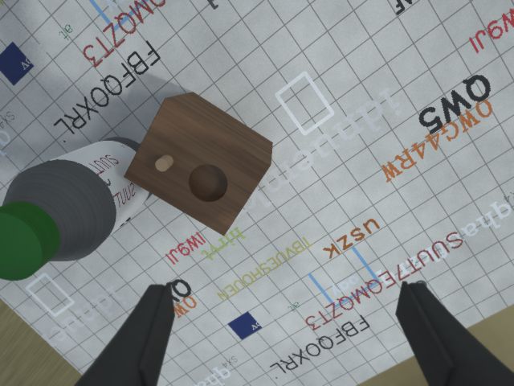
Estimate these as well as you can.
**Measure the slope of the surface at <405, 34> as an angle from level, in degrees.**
0 degrees.

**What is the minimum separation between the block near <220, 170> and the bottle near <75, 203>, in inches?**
0.3 inches.

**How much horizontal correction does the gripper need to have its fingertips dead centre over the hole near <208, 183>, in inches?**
1.7 inches.

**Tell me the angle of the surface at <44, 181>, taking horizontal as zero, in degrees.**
62 degrees.

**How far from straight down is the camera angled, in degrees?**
18 degrees.

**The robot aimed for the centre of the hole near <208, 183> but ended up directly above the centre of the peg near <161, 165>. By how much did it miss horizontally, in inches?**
0.9 inches.

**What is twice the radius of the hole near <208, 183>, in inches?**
0.8 inches.

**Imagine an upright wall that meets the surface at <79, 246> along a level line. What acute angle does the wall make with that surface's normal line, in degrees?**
62 degrees.

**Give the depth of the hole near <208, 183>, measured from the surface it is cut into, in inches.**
0.3 inches.

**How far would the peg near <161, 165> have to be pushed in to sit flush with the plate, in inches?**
0.4 inches.

